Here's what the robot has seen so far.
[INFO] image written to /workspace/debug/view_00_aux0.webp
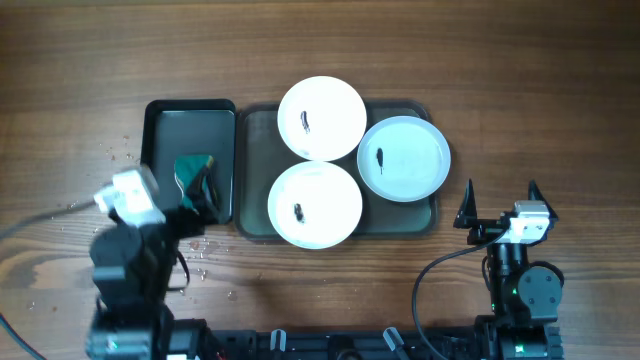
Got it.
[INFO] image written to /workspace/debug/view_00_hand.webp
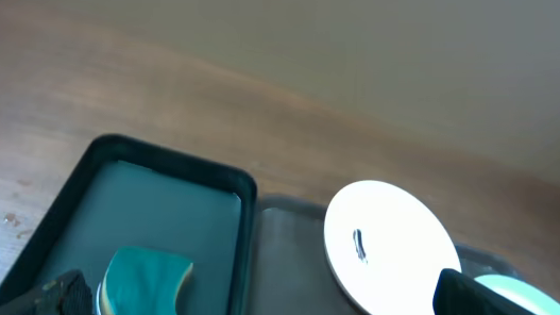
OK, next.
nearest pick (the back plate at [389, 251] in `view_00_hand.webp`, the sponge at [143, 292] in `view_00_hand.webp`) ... The sponge
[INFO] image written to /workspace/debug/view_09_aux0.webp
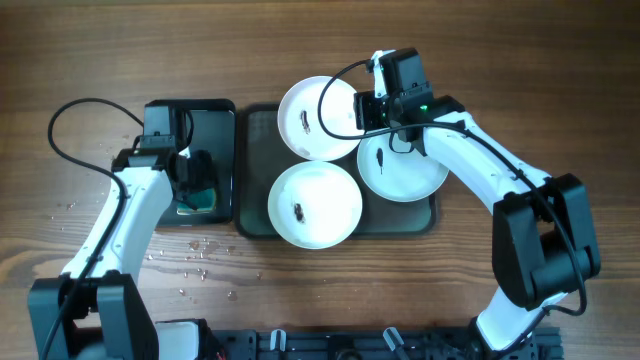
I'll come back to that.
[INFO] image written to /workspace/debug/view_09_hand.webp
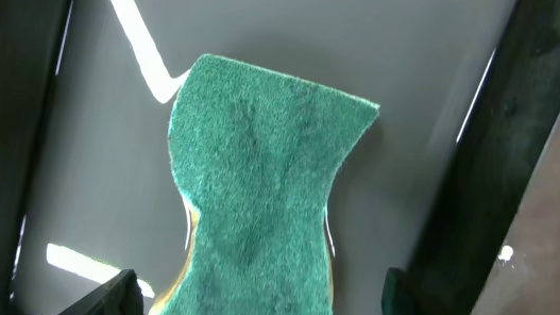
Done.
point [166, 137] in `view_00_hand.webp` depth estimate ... 17.9 in
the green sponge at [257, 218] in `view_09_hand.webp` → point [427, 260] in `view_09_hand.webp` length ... 3.1 in
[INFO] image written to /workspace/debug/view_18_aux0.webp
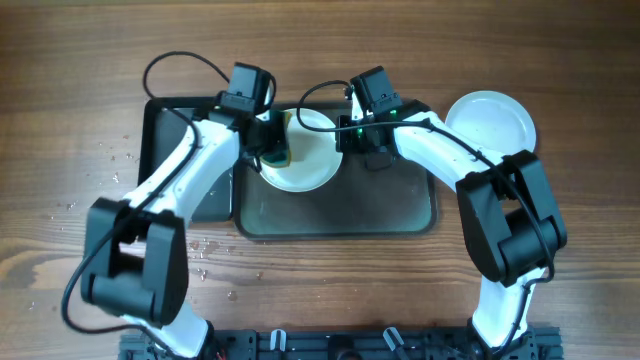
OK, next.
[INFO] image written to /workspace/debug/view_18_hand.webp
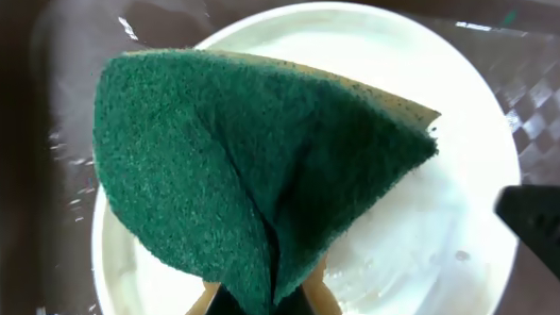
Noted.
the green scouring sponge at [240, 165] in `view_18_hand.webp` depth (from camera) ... 2.9 in
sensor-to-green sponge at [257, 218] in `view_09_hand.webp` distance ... 4.8 in
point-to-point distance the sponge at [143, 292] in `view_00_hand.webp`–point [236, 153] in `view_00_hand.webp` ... 9.4 in
